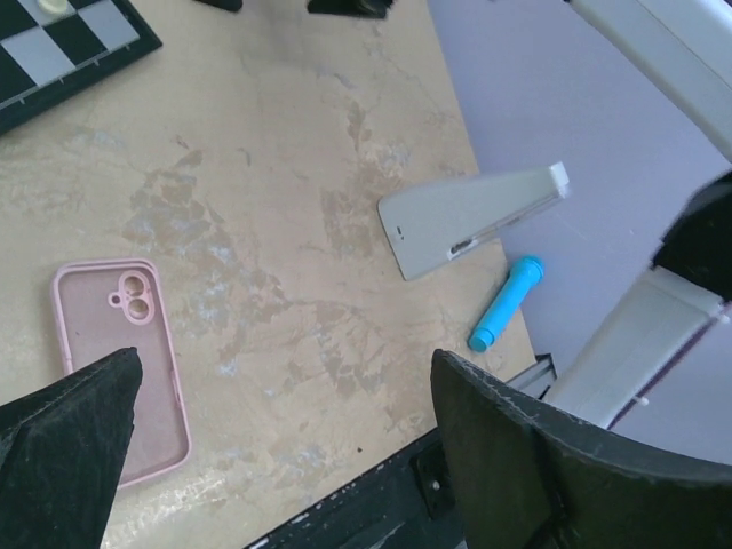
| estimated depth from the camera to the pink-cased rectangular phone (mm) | 360 |
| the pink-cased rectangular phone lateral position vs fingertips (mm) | left 139 |
